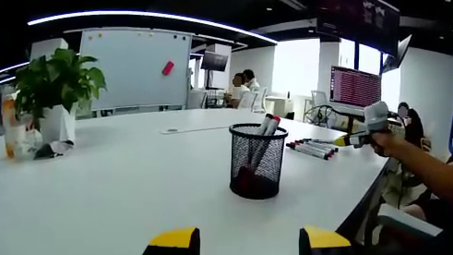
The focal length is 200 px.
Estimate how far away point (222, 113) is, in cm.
116.2
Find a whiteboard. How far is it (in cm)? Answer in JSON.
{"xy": [134, 56], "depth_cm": 114.3}
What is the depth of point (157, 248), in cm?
8.0
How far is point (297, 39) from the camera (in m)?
5.086
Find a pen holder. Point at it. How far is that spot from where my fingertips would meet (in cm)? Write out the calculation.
Where the fingertips would meet: at (240, 220), depth ≈ 12.4 cm
Pen holder: at (256, 153), depth ≈ 26.7 cm
Forward = object depth − fingertip depth = 26.7 − 12.4 = 14.3 cm
Right of the fingertips ≈ 2.0 cm
Down from the fingertips ≈ -3.9 cm
Straight-line distance = √(forward² + right² + down²) = √(14.3² + 2.0² + (-3.9)²) = 15.0 cm
